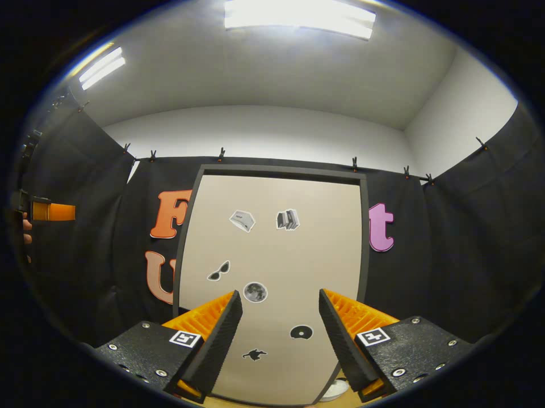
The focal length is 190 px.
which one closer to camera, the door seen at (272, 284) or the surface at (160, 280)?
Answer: The door seen at (272, 284)
